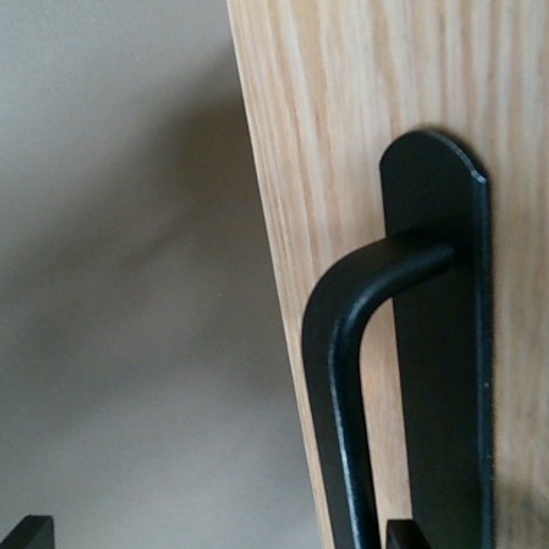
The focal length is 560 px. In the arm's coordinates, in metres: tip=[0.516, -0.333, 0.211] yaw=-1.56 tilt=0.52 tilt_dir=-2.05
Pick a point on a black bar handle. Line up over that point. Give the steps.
Black bar handle: pixel (346, 444)
Going straight down, the gripper lands at: (73, 286)
Offset right in the image ≈ 0.018 m
Offset up in the image ≈ 0.036 m, ignoring height (the point only appears below the landing spot because of the viewpoint)
Image right, in the arm's axes = (cos(yaw), sin(yaw)) = (cos(-1.56), sin(-1.56)) = (0.011, -1.000)
Image up, in the arm's axes = (-sin(yaw), cos(yaw)) = (1.000, 0.011)
Move = offset right · image right + offset up · image up = 0.018 · (0.011, -1.000) + 0.036 · (1.000, 0.011) = (0.036, -0.018) m
Target = tip + move = (0.516, -0.333) + (0.036, -0.018) = (0.552, -0.351) m
Distance to move = √(0.036² + (-0.018)²) = 0.040 m
Lined up before the move (within 0.02 m)? 0.040 ≥ 0.02, so no
